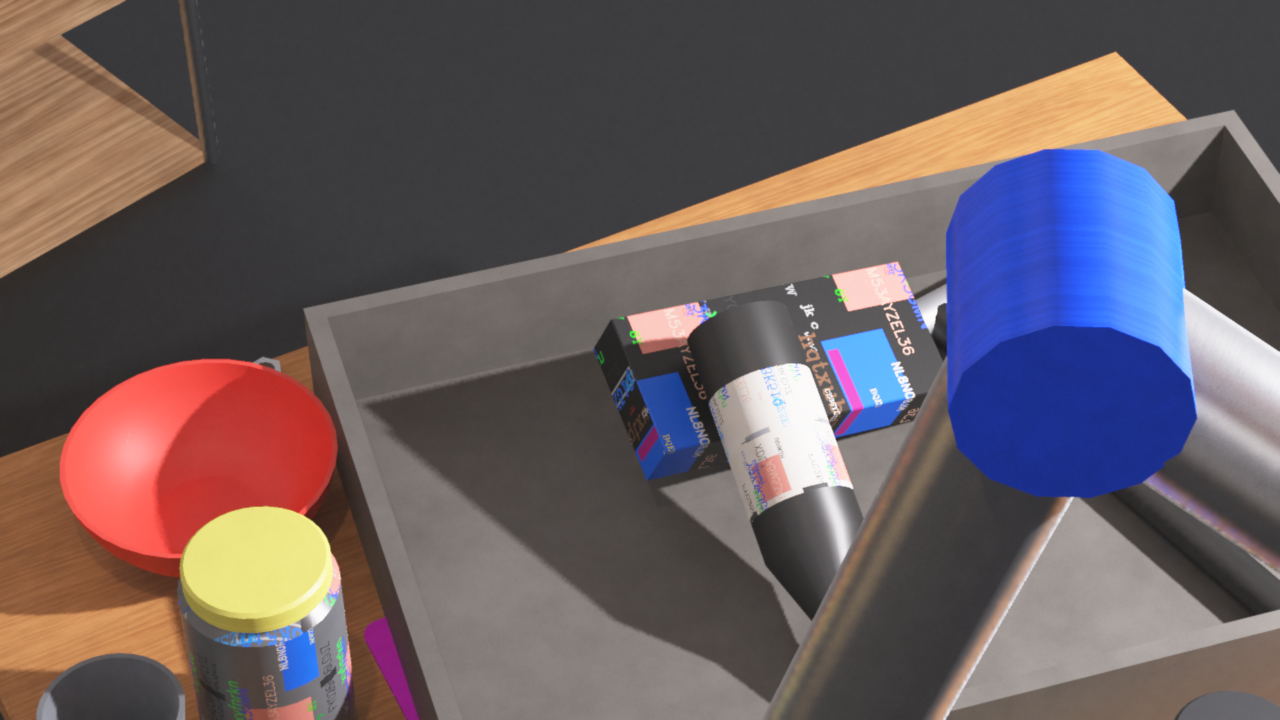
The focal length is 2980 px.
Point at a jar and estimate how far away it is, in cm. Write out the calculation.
Location: (265, 619)
Edge pixels: (183, 628), (343, 608)
Span in pixels = √((343 − 183)² + (628 − 608)²) = 161 px
True span ≈ 8.2 cm
Distance from the camera = focal length × true span / span in pixels = 2980 × 8.2 / 161 = 151.8 cm
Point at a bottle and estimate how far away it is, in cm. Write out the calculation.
Location: (778, 445)
Edge pixels: (734, 477), (835, 441)
Span in pixels = √((835 − 734)² + (477 − 441)²) = 107 px
True span ≈ 6.0 cm
Distance from the camera = focal length × true span / span in pixels = 2980 × 6.0 / 107 = 167.1 cm
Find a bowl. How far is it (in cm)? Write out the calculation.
Location: (194, 455)
Edge pixels: (73, 512), (322, 405)
Span in pixels = √((322 − 73)² + (512 − 405)²) = 271 px
True span ≈ 15.5 cm
Distance from the camera = focal length × true span / span in pixels = 2980 × 15.5 / 271 = 170.4 cm
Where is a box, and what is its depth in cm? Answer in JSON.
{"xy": [838, 338], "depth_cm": 175.2}
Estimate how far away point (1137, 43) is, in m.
3.04
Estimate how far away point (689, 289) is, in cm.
183.1
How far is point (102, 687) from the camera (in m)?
1.56
